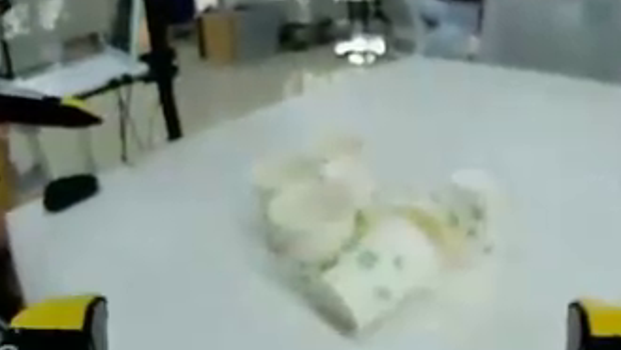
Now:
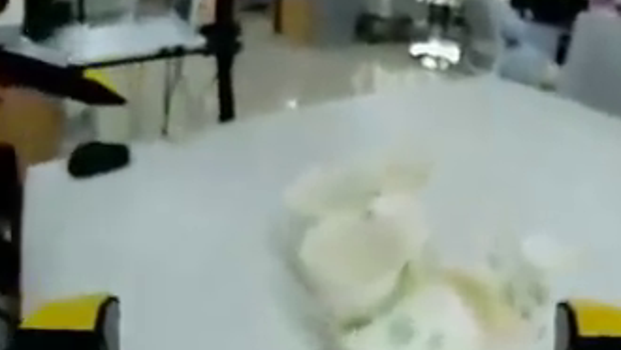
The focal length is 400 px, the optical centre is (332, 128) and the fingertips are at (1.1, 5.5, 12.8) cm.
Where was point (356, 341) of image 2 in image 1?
[330, 276]
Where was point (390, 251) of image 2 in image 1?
[344, 202]
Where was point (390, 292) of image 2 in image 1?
[350, 235]
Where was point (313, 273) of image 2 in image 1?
[281, 229]
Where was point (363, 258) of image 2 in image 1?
[322, 210]
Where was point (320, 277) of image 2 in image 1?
[288, 230]
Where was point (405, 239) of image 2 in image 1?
[355, 192]
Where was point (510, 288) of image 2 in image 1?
[454, 214]
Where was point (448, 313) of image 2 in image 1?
[405, 238]
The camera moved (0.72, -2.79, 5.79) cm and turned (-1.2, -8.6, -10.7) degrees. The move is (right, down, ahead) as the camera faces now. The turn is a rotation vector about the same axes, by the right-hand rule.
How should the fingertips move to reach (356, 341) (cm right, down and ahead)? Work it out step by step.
In image 1: (330, 276)
Lens distortion: too large to triangulate
Depth ≈ 22.3 cm
Right of the camera ≈ 1.5 cm
Down from the camera ≈ 13.3 cm
Offset = (right, down, depth) − fingertips = (1.5, 13.3, 22.3) − (1.1, 5.5, 12.8) = (0.4, 7.8, 9.5) cm
Is that point where the fingertips would close? no
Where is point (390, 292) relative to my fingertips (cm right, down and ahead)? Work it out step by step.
In image 1: (350, 235)
Lens distortion: too large to triangulate
Depth ≈ 25.1 cm
Right of the camera ≈ 3.9 cm
Down from the camera ≈ 11.1 cm
Offset = (right, down, depth) − fingertips = (3.9, 11.1, 25.1) − (1.1, 5.5, 12.8) = (2.8, 5.6, 12.3) cm
Is that point where the fingertips would close? no
